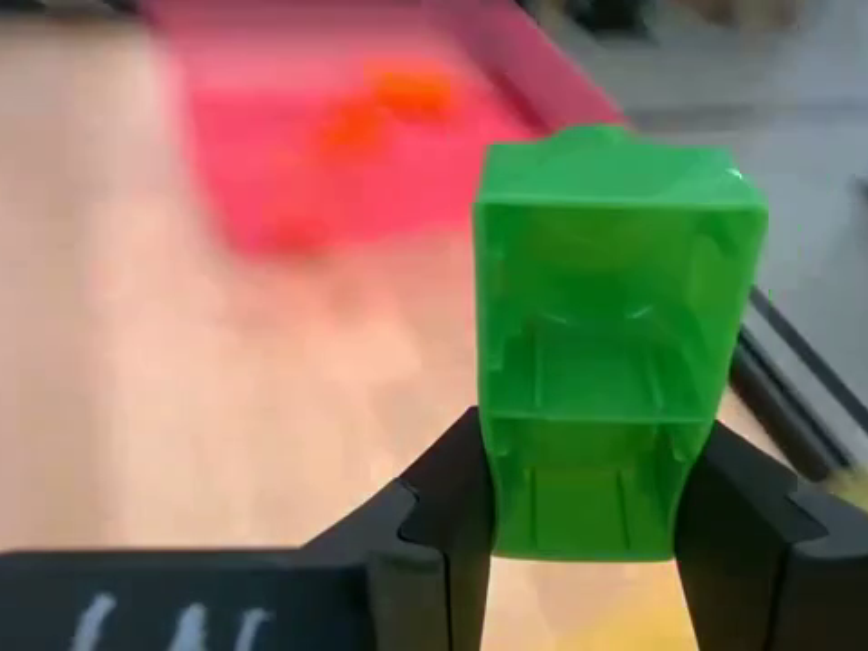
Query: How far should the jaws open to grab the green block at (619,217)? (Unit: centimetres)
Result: 3.2
